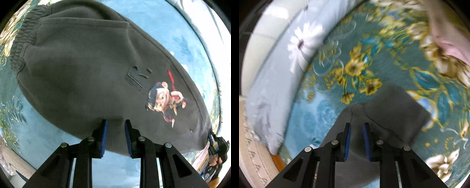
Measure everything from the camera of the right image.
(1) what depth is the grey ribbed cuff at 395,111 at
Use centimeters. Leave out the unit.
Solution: 13.9
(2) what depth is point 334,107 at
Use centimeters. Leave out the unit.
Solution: 21.4
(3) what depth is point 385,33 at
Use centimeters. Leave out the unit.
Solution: 15.2
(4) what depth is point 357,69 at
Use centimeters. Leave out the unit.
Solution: 18.6
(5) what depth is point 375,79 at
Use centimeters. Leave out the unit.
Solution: 17.0
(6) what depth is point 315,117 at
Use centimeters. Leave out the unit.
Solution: 24.7
